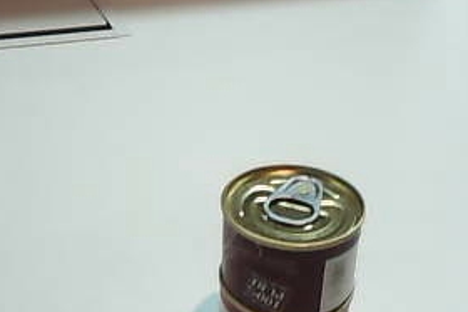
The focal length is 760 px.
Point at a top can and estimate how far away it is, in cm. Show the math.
Position in the image: (296, 209)
Edges: (223, 208), (363, 208)
Size in the image = 363 - 223 = 140 px
Actual size ≈ 5.3 cm
Distance = focal length * actual size / size in the image = 760 * 5.3 / 140 = 28.8 cm
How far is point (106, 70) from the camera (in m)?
0.551
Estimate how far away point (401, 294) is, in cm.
35.2
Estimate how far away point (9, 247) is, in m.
0.369
